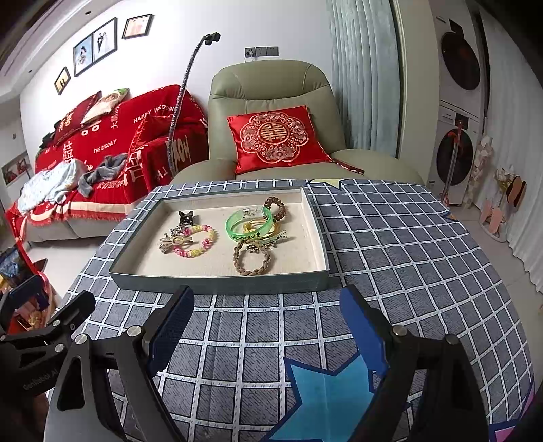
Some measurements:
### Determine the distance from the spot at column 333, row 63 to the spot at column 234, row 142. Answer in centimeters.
around 107.5 centimeters

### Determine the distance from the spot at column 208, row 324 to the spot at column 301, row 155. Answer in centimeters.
around 79.4 centimeters

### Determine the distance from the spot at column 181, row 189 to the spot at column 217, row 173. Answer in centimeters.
around 29.5 centimeters

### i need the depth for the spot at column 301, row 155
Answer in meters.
around 0.840 meters

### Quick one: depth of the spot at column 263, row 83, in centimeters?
around 95.9 centimeters

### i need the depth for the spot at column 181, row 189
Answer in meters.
around 0.501 meters

